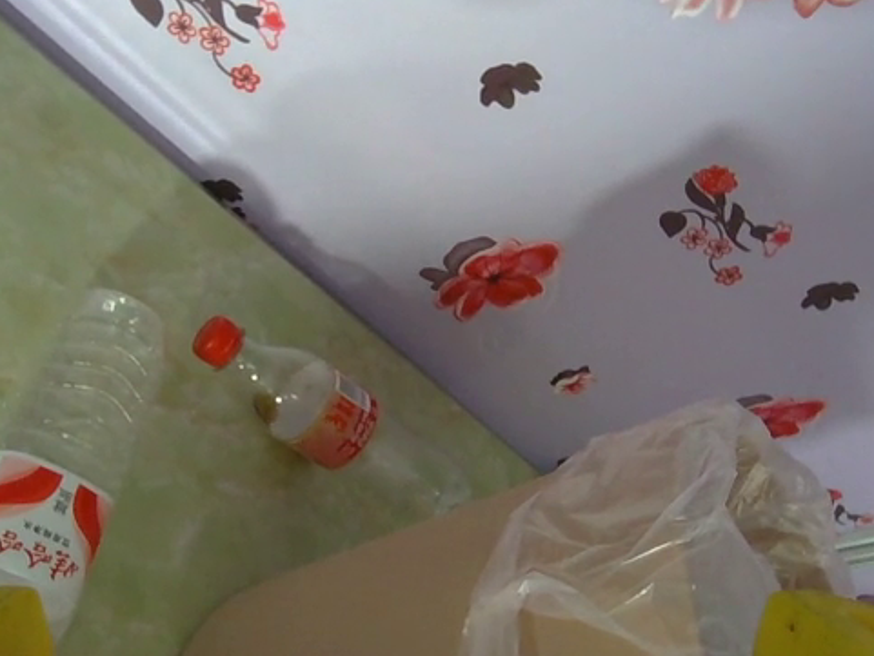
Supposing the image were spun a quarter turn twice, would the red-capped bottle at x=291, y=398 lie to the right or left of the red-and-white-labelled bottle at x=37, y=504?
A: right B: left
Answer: B: left
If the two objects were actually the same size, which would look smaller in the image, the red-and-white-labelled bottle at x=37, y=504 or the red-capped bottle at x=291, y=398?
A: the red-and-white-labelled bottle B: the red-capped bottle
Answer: B: the red-capped bottle
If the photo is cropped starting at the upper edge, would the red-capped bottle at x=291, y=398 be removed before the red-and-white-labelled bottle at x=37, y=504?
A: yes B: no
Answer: A: yes
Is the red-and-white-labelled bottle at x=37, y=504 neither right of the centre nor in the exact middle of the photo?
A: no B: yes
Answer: B: yes
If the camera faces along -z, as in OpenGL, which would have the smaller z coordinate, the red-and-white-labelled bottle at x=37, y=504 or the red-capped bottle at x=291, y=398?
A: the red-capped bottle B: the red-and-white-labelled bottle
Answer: A: the red-capped bottle
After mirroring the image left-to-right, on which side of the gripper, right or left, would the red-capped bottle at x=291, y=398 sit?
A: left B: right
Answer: B: right
